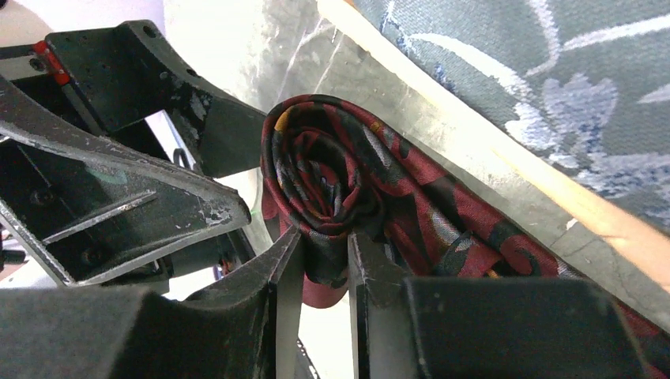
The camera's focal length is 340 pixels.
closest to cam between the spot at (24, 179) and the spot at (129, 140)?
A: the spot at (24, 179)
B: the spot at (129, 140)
A
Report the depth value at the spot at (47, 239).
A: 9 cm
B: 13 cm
B
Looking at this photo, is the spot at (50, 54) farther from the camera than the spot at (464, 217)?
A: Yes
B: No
A
